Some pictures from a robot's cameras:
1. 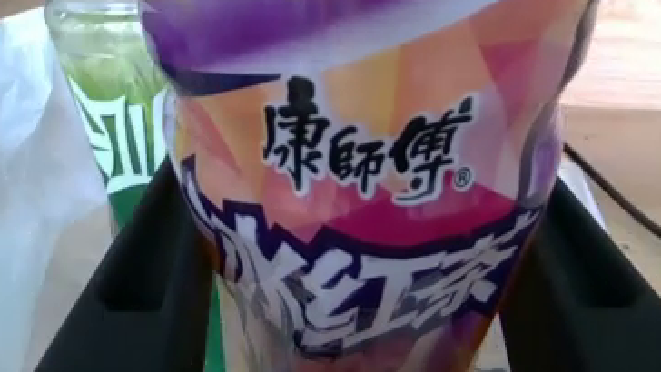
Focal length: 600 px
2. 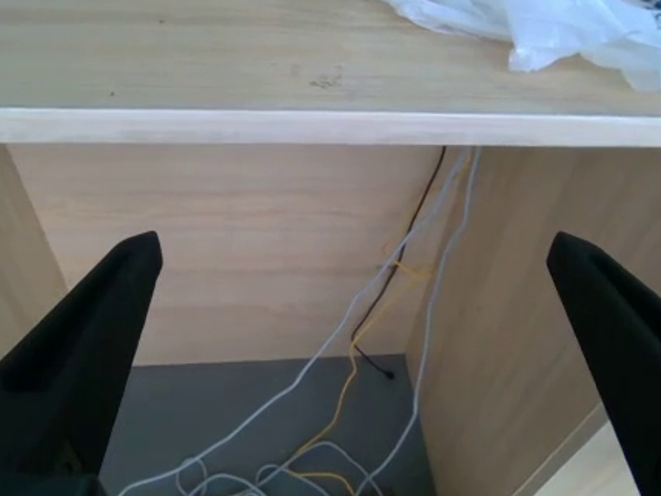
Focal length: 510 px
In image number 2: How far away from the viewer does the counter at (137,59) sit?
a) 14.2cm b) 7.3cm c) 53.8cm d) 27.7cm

d

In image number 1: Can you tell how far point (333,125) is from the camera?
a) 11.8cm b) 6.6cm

b

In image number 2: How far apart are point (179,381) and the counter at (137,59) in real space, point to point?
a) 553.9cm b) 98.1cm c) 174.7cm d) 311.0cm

b

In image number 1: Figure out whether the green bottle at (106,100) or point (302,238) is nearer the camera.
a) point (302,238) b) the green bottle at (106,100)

a

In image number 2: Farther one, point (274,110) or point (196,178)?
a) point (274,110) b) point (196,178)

b

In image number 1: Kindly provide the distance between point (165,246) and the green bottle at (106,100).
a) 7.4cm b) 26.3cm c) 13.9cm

a

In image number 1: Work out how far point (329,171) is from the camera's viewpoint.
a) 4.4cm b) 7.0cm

b

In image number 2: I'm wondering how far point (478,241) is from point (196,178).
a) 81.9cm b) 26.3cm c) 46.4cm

c

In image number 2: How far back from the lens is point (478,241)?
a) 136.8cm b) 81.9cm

b

